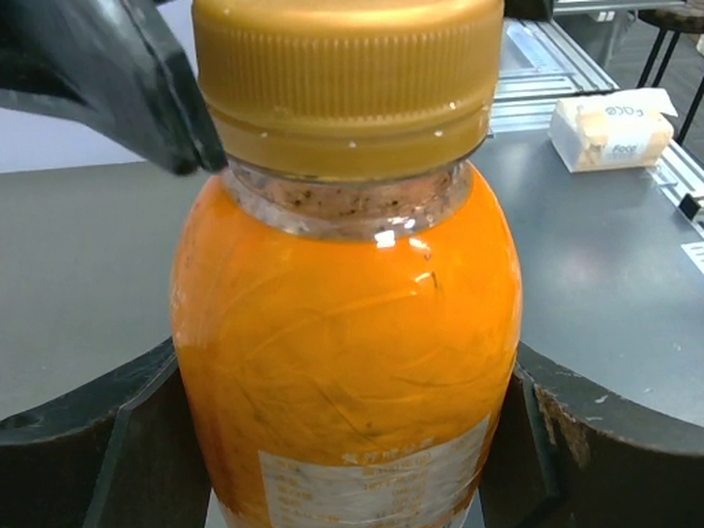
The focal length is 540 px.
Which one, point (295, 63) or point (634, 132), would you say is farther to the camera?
point (634, 132)

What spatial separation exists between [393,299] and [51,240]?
729mm

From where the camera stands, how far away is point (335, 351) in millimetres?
72

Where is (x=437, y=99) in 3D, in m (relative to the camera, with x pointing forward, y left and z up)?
(0.061, -0.010, 0.019)

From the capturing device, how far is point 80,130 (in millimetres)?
772

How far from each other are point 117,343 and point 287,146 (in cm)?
58.3

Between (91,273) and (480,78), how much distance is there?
673 millimetres

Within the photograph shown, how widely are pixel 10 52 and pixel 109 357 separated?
539 millimetres

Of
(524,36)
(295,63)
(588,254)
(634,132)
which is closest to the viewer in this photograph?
(295,63)

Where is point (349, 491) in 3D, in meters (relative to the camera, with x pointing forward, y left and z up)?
(0.086, 0.000, -0.036)

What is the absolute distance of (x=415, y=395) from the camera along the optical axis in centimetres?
7.6

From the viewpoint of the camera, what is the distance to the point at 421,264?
73mm

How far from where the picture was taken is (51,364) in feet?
1.83

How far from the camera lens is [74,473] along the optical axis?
0.206 ft

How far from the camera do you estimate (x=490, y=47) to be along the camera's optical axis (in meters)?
0.06

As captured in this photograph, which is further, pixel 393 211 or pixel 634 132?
pixel 634 132

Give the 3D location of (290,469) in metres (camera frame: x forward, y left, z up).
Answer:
(0.084, 0.010, -0.032)

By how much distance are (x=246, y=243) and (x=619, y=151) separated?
826mm

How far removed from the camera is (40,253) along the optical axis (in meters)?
0.67

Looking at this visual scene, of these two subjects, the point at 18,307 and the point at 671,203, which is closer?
the point at 18,307

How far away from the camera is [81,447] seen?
0.06 metres

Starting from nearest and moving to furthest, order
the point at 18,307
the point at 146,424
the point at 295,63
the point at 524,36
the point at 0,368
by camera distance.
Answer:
the point at 295,63, the point at 146,424, the point at 0,368, the point at 18,307, the point at 524,36

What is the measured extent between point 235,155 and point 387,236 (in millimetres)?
22
